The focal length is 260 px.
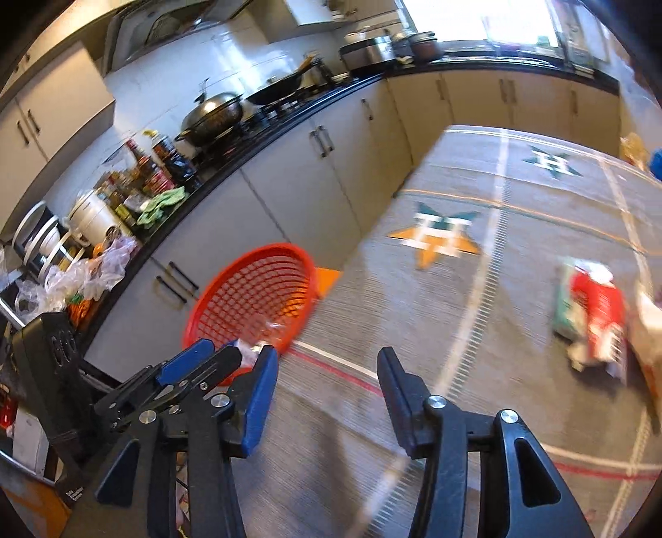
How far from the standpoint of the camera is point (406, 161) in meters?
1.502

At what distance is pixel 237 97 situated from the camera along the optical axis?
789 mm

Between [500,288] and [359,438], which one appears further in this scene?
[500,288]

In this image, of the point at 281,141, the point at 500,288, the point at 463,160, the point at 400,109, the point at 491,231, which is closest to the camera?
the point at 500,288

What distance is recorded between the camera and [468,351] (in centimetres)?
16.5

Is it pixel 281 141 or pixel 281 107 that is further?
pixel 281 107

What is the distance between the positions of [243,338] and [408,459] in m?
0.317

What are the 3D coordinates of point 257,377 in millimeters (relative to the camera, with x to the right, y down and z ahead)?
(-27, 36, 92)

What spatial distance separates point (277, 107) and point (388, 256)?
40.60 inches

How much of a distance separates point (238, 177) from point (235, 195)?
62 millimetres

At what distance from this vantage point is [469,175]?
0.288 m

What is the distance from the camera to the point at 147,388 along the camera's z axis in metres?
0.154

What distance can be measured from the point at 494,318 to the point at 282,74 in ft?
5.890

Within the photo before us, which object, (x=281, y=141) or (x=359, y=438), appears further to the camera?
(x=281, y=141)

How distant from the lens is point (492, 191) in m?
0.254

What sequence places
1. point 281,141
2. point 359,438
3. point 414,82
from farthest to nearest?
point 414,82 > point 281,141 > point 359,438

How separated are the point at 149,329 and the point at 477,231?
0.822 metres

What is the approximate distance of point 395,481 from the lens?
0.417 feet

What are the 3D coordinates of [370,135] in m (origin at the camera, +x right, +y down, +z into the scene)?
(0.231, -0.796, 1.154)

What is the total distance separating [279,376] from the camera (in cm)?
21.6

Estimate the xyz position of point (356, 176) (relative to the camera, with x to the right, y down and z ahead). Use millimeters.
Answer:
(146, -537, 1163)

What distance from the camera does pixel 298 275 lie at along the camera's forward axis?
0.354m

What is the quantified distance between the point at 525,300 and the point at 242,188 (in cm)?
80.9
